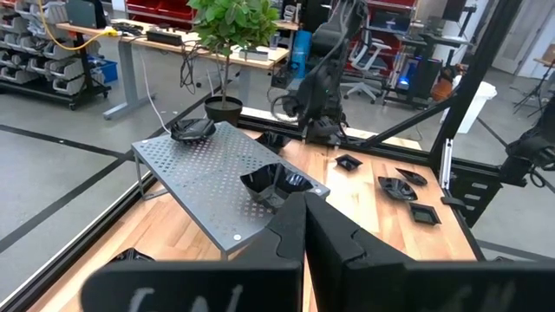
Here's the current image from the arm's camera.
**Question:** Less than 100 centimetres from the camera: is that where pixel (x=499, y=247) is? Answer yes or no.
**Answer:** No

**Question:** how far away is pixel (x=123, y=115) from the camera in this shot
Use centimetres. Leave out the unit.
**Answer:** 285.0

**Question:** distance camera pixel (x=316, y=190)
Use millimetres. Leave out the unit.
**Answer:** 487

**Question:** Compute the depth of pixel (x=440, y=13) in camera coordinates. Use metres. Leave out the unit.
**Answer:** 3.561

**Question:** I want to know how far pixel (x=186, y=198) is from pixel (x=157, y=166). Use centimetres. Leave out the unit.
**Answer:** 10.4

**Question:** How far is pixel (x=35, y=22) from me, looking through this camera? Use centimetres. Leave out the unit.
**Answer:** 230.2

